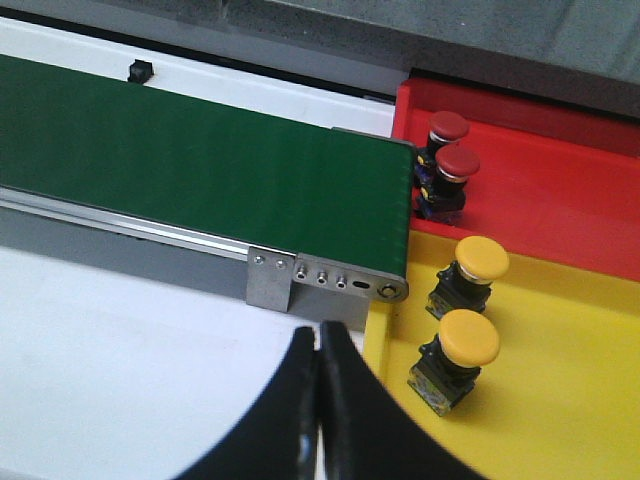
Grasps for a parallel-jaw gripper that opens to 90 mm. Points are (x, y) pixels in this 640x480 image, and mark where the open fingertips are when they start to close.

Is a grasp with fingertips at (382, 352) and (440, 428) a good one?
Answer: No

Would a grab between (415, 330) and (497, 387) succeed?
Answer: Yes

